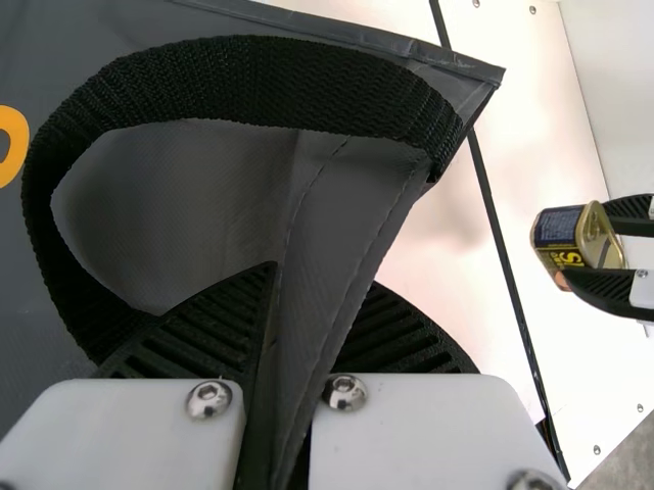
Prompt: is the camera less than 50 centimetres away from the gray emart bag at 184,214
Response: yep

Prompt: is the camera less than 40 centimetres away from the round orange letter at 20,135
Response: yep

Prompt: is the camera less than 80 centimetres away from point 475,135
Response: yep

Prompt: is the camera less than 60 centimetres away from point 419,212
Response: yep

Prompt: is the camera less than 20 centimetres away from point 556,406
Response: nope

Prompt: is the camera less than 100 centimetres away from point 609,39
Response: yep

